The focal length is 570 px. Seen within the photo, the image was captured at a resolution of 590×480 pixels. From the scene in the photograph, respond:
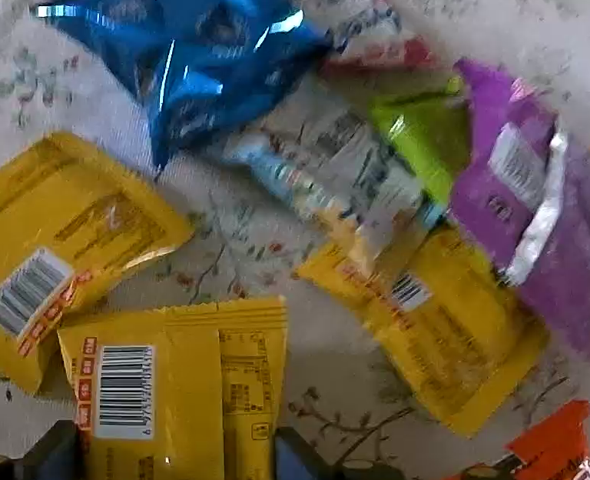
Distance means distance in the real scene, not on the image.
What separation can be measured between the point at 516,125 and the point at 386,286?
0.258 ft

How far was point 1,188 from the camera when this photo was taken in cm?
17.5

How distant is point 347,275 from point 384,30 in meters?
0.127

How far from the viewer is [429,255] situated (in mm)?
208

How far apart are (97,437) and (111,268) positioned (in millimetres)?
57

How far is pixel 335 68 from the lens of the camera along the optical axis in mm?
235

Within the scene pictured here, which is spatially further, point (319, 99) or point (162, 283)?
point (319, 99)

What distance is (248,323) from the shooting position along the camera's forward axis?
0.156 m

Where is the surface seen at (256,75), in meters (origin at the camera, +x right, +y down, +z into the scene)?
(-0.012, -0.058, 0.197)

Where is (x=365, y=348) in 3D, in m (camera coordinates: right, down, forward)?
(0.026, 0.038, 0.202)

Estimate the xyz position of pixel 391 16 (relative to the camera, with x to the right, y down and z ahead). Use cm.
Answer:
(5.0, -10.8, 26.3)

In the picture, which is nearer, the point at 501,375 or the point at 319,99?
the point at 501,375

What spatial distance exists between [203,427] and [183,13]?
0.137 meters

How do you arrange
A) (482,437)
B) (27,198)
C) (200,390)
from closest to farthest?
(200,390), (27,198), (482,437)

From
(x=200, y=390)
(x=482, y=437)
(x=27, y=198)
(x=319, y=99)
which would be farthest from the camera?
(x=319, y=99)

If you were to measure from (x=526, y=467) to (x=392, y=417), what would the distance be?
0.192 ft

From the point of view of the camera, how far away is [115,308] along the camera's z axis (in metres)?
0.181

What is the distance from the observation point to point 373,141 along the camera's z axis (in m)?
0.221

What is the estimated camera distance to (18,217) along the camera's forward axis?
0.170 metres

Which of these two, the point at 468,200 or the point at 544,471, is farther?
the point at 468,200

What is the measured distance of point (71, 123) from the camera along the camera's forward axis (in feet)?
0.679

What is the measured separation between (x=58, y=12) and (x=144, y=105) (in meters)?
0.051

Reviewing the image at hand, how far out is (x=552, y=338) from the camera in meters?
0.232
